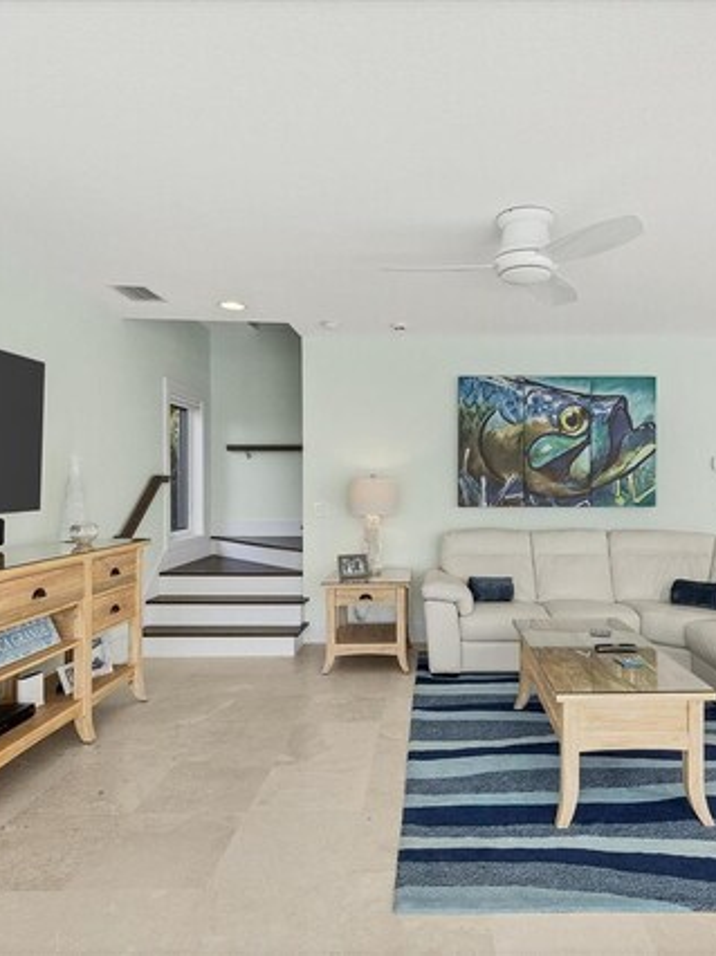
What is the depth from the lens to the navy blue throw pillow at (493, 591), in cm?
456.6
